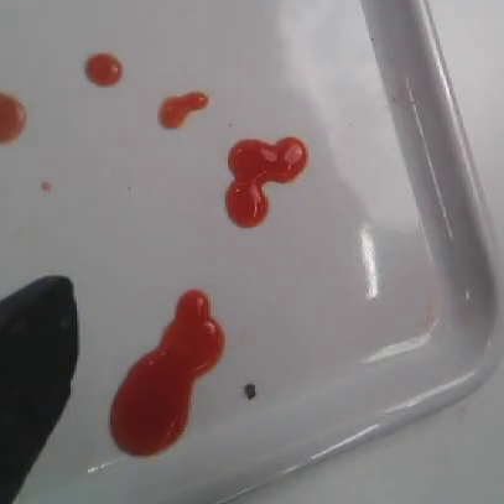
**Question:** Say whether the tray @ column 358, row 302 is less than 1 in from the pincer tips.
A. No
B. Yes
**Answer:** A.

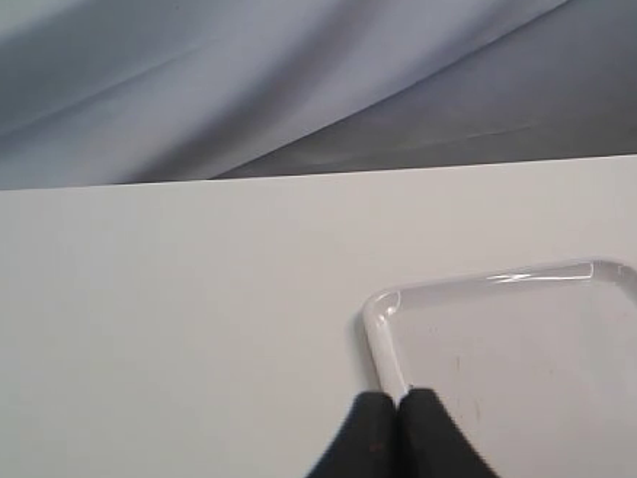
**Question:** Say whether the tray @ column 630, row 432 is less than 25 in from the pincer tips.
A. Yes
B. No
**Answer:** A.

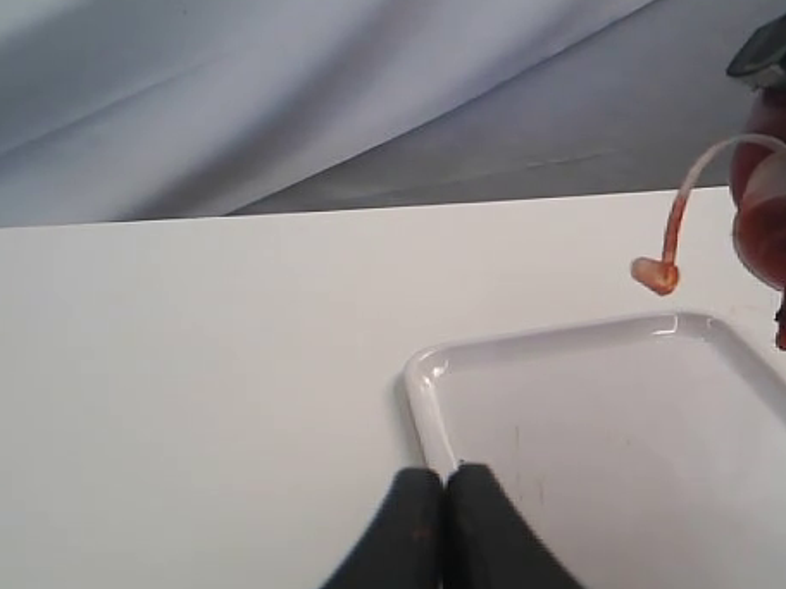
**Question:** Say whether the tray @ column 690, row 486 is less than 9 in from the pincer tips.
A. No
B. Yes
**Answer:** A.

